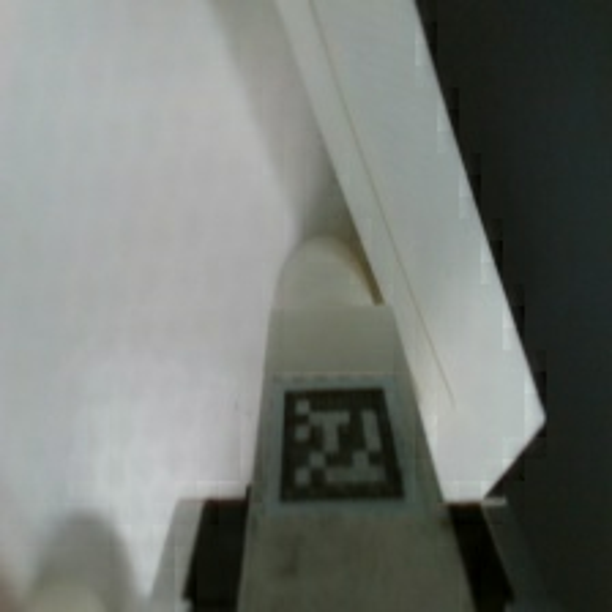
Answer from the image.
Of the spot at pixel (389,200) and the spot at pixel (506,148), the more remote from the camera is the spot at pixel (506,148).
The range from the camera to the spot at pixel (534,285) is 0.15 meters.
From the viewpoint of this photo, the spot at pixel (301,159) is 0.14 meters away.
The real-world distance between the spot at pixel (539,460) and the spot at pixel (301,159) is approximately 0.11 meters.
